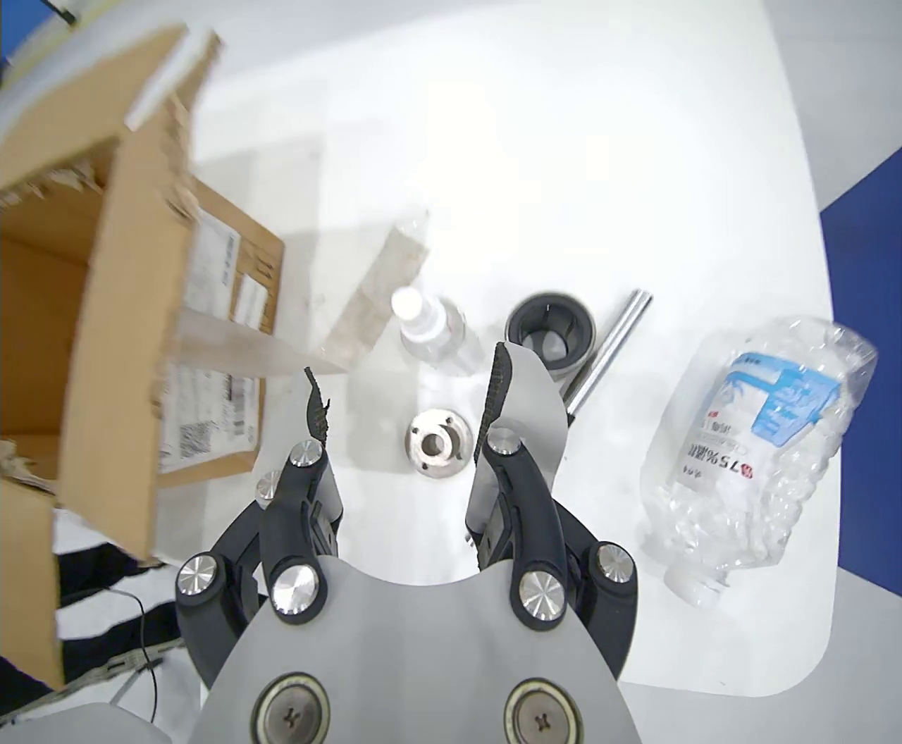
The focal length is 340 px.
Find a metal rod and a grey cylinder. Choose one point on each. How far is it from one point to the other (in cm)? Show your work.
Metal rod: at (609, 352), depth ~ 23.9 cm
Grey cylinder: at (554, 330), depth ~ 22.0 cm
Difference in the image plane ~ 5.1 cm
Depth difference = 23.9 - 22.0 = 1.9 cm
Total distance = sqrt(difference in the image plane**2 + depth difference**2) = sqrt(5.1**2 + 1.9**2) = 5.4 cm
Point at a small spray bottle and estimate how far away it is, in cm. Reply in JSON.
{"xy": [430, 327], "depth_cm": 17.0}
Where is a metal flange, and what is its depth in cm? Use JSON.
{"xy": [438, 440], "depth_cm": 27.9}
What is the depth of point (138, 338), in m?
0.148
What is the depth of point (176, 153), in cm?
14.2
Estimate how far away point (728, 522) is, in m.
0.173
